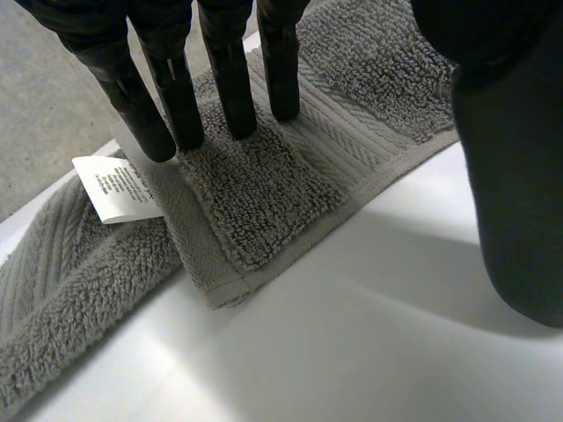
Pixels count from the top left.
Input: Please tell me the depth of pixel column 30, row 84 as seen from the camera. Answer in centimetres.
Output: about 50.7 cm
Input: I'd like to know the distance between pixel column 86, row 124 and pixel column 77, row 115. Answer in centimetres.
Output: about 1.8 cm
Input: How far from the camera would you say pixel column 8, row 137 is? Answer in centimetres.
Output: about 49.9 cm
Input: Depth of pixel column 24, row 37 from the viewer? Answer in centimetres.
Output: about 49.5 cm
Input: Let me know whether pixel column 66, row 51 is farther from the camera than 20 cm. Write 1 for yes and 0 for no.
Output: 1
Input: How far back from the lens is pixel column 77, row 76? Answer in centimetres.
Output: about 54.4 cm
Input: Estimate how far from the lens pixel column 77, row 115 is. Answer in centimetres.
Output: about 55.2 cm
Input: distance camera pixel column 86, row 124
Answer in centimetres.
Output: about 56.2 cm
